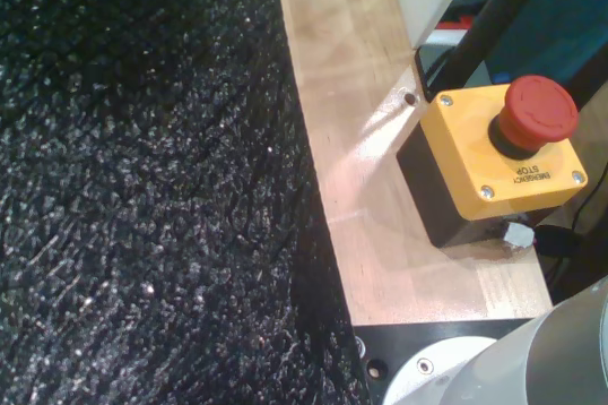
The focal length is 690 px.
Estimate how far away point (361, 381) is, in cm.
26.6
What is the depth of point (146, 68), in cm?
31.4
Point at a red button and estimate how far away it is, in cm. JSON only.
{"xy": [538, 115], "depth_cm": 34.0}
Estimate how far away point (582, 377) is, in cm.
22.0
